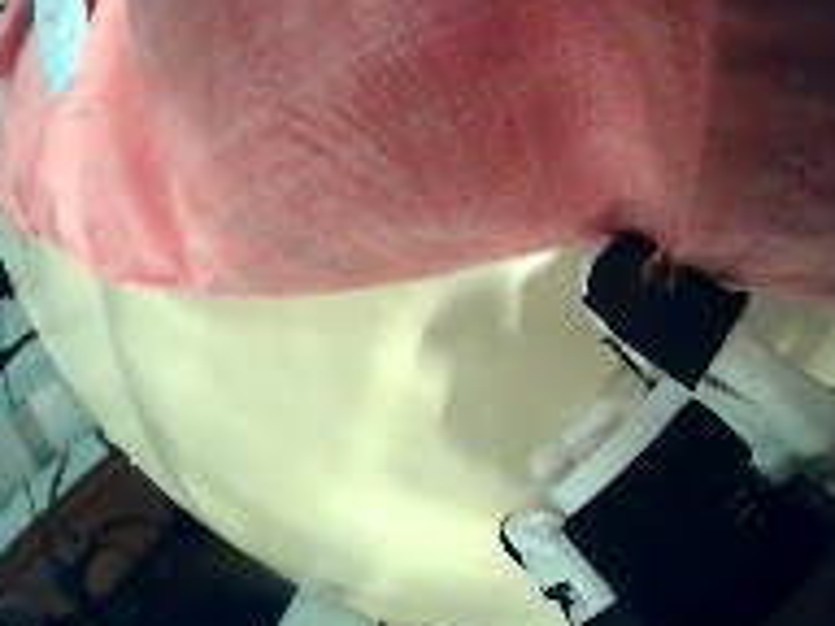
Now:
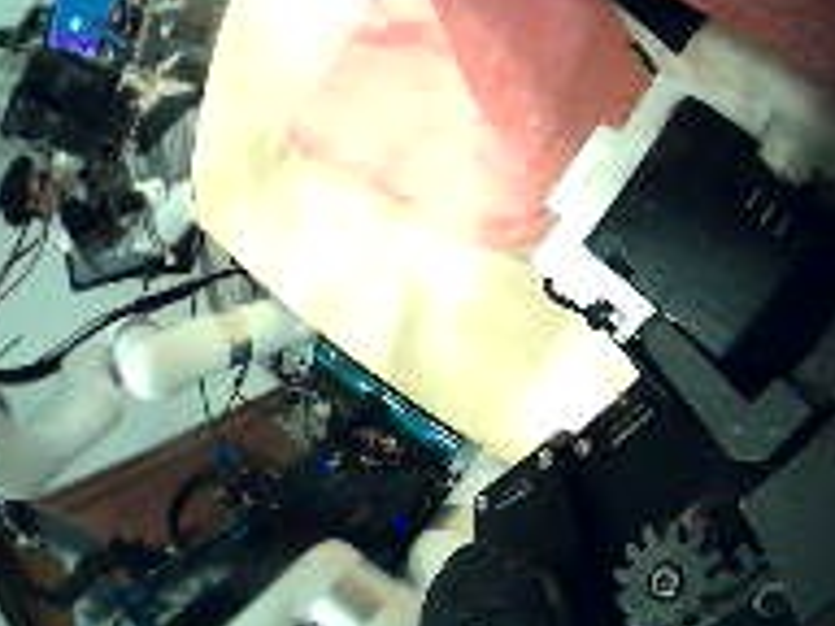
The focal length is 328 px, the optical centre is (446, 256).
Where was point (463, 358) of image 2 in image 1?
[220, 511]
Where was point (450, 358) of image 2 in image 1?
[208, 505]
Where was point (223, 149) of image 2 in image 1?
out of view
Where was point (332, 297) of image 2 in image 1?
[87, 395]
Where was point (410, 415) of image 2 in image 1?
hidden
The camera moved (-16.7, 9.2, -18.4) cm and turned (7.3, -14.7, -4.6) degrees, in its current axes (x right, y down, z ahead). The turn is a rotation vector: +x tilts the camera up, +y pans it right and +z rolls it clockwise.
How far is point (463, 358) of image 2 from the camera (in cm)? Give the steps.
Same point in image 1: (220, 511)
Lens distortion: too large to triangulate
Depth by eye ≈ 38.3 cm
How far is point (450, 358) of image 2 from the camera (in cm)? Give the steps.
Same point in image 1: (208, 505)
Lens distortion: too large to triangulate
Depth by eye ≈ 39.2 cm
